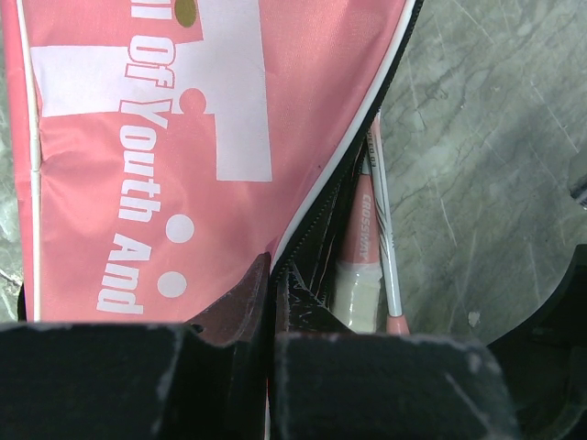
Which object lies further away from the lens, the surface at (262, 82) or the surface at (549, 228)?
the surface at (549, 228)

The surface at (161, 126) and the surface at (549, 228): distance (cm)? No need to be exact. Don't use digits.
twenty-four centimetres

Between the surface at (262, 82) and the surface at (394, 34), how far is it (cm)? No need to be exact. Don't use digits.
six centimetres

